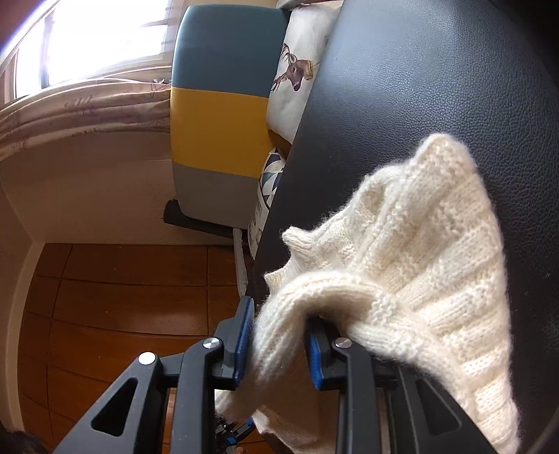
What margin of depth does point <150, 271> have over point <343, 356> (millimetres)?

1397 mm

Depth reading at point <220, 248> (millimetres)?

1773 mm

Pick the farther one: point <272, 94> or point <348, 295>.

point <272, 94>

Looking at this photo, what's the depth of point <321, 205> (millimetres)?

237 mm

